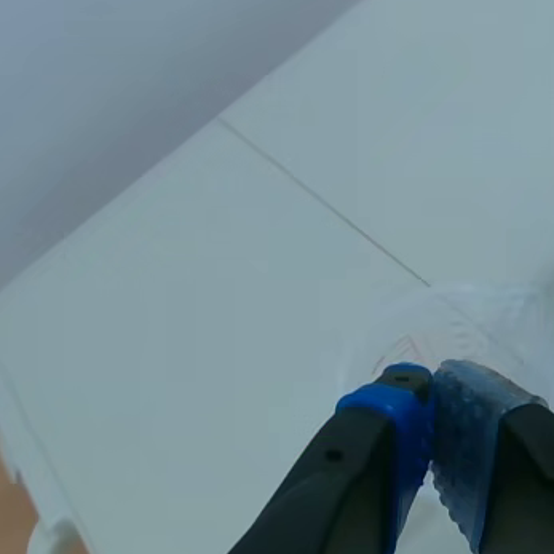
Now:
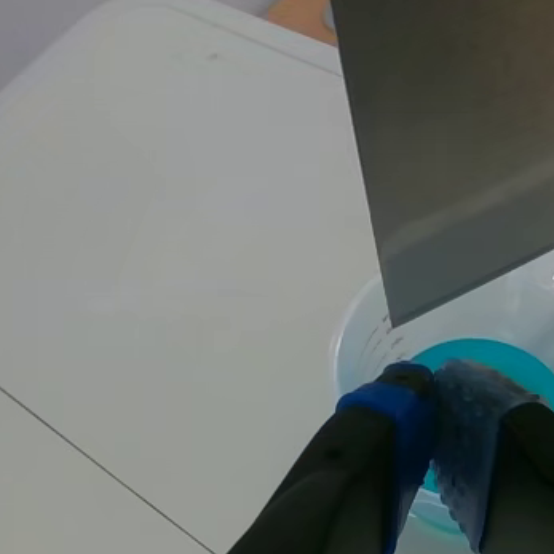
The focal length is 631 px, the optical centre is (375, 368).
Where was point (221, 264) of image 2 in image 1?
[485, 143]
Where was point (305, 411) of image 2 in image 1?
[539, 245]
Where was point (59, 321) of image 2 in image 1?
[360, 173]
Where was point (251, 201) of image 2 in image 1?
[514, 101]
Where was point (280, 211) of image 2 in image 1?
[537, 109]
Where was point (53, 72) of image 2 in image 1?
[369, 6]
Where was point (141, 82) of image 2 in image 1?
[436, 14]
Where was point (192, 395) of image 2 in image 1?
[453, 228]
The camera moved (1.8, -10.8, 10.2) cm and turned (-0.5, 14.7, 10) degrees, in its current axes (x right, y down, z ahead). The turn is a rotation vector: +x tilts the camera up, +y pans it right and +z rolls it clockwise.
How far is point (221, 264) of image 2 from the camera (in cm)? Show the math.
Same point in image 1: (485, 143)
Lens distortion: small
With the camera's turn undone = (485, 143) rotated by (0.5, -14.7, -10) degrees = (282, 136)
Disparity in y = 136 − 264 = -128 px
Pixels from centre = 136 − 368 = -232 px
Depth = (focal length × move down − pixels from centre × move ahead) / disparity = (631 × (-10.8) − (-232) × 10.2) / (-128) = (-6814.8 − (-2366.4)) / (-128) = -4448.4 / (-128) = 34.8 cm
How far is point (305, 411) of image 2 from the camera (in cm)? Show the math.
Same point in image 1: (539, 245)
Lens distortion: small
With the camera's turn undone = (539, 245) rotated by (0.5, -14.7, -10) degrees = (351, 231)
Disparity in y = 231 − 411 = -180 px
Pixels from centre = 231 − 368 = -137 px
Depth = (focal length × move down − pixels from centre × move ahead) / disparity = (631 × (-10.8) − (-137) × 10.2) / (-180) = (-6814.8 − (-1397.4)) / (-180) = -5417.4 / (-180) = 30.1 cm
